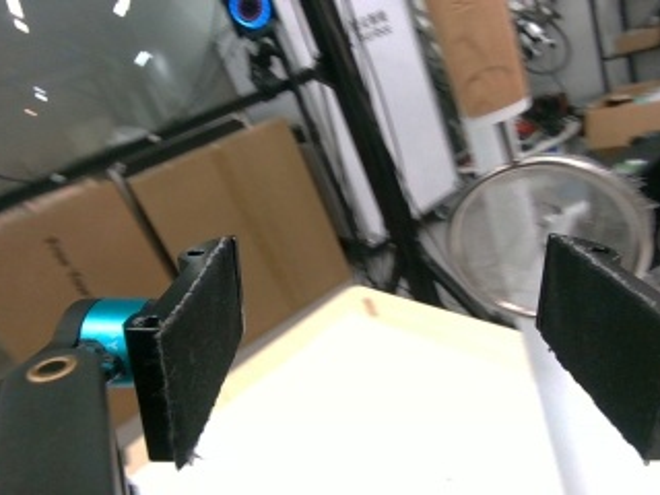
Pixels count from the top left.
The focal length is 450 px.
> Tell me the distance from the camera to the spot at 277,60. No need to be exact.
129 centimeters
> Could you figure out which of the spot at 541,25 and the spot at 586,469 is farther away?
The spot at 541,25
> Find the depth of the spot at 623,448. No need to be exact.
32 centimeters
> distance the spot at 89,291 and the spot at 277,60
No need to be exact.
119 centimeters
